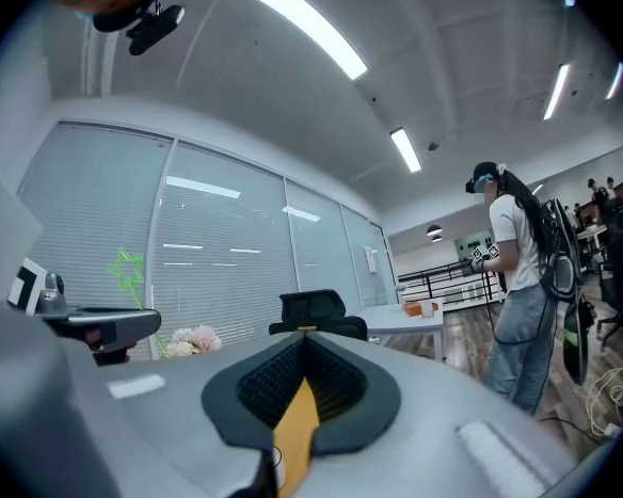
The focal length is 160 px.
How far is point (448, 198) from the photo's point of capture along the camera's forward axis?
307.2 centimetres

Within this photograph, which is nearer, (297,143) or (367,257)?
(297,143)

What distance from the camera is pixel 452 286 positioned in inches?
132.13

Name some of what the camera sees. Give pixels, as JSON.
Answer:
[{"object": "star", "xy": [128, 269]}]

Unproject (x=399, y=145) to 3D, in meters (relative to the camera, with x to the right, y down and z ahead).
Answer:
(1.315, -1.535, 2.011)

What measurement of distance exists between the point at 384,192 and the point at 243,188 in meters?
3.828

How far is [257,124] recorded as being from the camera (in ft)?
5.549

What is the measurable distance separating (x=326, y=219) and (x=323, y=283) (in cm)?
87.3

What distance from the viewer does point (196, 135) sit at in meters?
1.069

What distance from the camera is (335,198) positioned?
2.444 metres

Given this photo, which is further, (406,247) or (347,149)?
(406,247)

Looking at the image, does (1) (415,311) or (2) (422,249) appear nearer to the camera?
(1) (415,311)

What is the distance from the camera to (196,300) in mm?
815

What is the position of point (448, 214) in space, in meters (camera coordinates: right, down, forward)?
(3.201, -0.804, 3.111)

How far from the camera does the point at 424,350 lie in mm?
1818

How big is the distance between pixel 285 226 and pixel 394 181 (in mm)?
3659

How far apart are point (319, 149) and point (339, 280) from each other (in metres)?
2.313

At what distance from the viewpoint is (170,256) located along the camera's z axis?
0.765 metres
